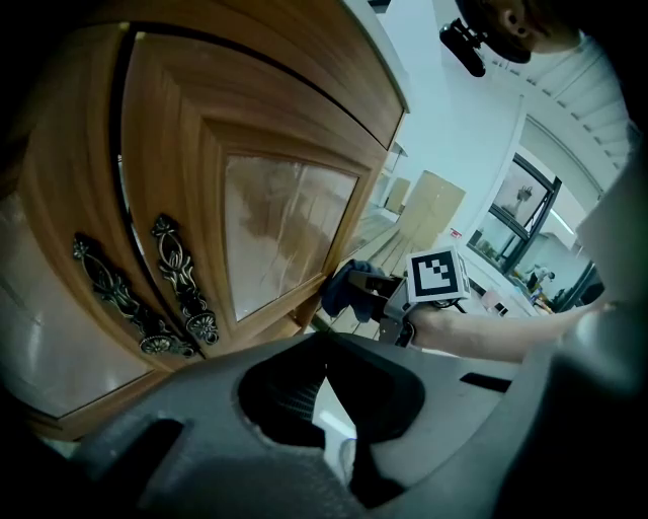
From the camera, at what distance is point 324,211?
0.18 metres

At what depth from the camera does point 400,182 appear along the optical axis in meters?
1.89

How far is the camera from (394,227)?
1847 millimetres

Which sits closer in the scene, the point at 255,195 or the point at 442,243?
the point at 255,195

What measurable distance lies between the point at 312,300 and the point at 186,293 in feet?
1.15

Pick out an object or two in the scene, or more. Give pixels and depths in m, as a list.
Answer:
- cloth (346,290): 0.291 m

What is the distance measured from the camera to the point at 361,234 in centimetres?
121.1

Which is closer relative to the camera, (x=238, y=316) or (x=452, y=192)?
(x=238, y=316)

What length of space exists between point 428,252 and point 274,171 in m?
0.19

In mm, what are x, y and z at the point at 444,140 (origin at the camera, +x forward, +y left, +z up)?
(1378, -1569, 1509)

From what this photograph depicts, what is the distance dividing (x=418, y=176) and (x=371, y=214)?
0.91 metres

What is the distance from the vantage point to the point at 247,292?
15.0cm

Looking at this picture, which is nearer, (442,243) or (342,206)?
(342,206)

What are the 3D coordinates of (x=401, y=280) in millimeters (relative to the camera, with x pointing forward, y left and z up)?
(192, -104, -32)

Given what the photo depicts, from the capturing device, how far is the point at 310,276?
26.5 cm

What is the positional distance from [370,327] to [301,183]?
2.281 ft

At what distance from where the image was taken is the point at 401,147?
132.2cm

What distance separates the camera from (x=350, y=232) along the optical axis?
0.27m
